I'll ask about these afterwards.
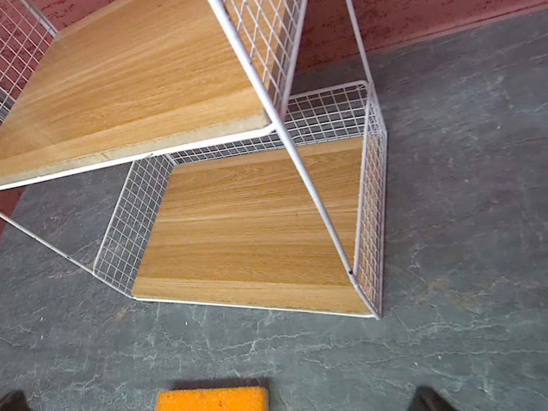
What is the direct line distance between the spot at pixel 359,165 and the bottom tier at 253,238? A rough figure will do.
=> 139 mm
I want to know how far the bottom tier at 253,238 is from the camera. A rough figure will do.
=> 451 mm
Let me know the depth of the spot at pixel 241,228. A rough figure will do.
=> 465 mm
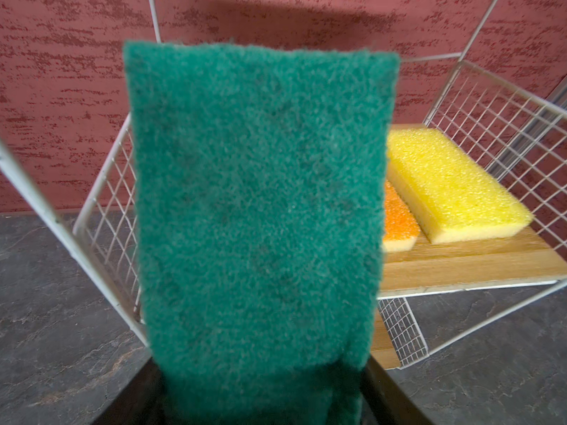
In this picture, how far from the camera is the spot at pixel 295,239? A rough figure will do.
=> 65 mm
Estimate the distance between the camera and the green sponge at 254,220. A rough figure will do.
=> 62 mm
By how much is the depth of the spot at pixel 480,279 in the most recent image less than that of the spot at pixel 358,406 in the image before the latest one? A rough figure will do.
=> 172 mm
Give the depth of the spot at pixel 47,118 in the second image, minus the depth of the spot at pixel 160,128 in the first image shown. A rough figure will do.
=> 137 mm
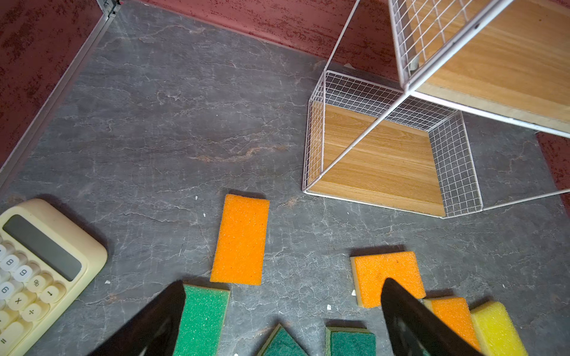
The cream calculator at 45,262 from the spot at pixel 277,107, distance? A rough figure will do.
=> 395 mm
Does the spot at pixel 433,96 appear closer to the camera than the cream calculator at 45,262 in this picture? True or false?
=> True
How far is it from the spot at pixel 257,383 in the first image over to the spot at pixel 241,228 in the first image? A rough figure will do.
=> 158 mm
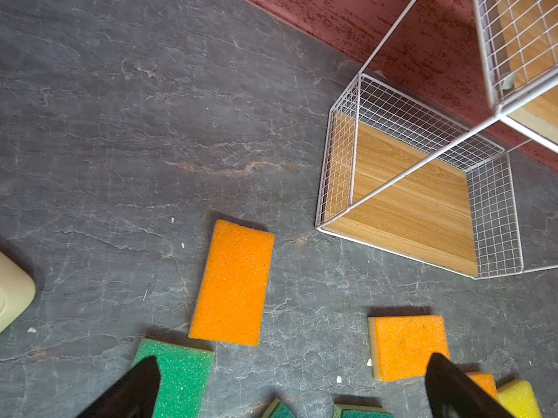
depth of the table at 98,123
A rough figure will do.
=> 316 mm
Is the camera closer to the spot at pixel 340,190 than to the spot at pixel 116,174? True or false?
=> False
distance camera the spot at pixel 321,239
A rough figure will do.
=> 366 mm
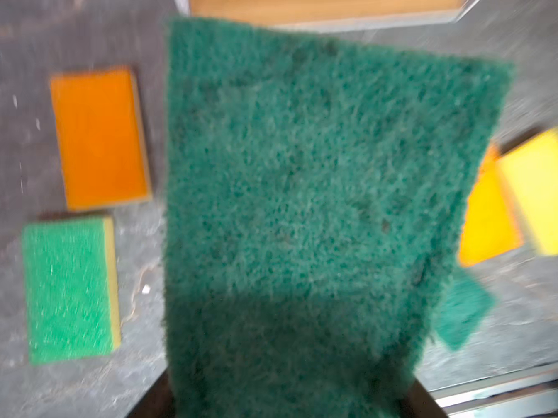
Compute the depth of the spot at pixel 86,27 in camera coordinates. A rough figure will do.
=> 286 mm
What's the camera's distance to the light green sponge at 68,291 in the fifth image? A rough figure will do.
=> 260 mm
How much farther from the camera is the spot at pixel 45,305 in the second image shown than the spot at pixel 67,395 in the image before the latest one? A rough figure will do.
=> 103 mm
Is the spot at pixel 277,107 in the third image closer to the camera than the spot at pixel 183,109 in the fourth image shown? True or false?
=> False
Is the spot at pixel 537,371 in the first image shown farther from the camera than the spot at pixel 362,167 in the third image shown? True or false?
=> False
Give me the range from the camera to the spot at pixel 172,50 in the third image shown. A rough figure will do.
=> 405 mm
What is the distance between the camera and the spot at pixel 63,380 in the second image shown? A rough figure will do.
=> 289 mm
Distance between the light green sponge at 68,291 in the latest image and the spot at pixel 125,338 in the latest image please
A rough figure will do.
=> 67 mm
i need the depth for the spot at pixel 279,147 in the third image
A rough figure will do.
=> 384 mm
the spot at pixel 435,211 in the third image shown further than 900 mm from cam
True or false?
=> False
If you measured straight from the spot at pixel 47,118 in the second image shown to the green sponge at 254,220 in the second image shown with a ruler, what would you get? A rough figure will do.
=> 488 mm
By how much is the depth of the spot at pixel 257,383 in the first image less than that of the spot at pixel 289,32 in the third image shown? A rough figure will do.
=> 93 mm
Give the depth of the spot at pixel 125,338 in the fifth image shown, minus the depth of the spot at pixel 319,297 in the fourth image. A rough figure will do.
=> -58 mm
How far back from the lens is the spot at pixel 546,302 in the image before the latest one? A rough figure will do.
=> 488 mm
